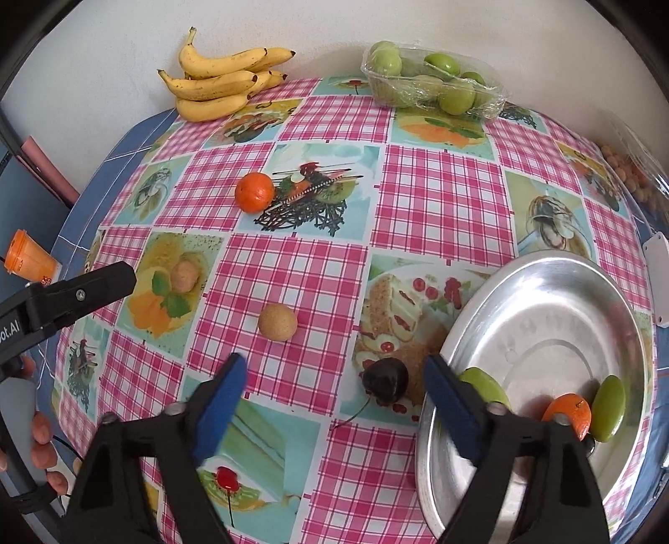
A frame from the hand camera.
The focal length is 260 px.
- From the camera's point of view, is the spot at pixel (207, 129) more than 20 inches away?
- No.
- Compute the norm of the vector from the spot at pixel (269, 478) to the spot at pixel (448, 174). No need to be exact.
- About 12 inches.
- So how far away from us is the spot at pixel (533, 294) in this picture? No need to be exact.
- About 6 inches.
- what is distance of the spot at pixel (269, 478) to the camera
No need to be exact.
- About 5 inches.
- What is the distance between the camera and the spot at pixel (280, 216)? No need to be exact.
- About 9 inches.
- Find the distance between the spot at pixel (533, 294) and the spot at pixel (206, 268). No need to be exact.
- About 11 inches.
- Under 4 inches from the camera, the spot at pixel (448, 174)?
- No.
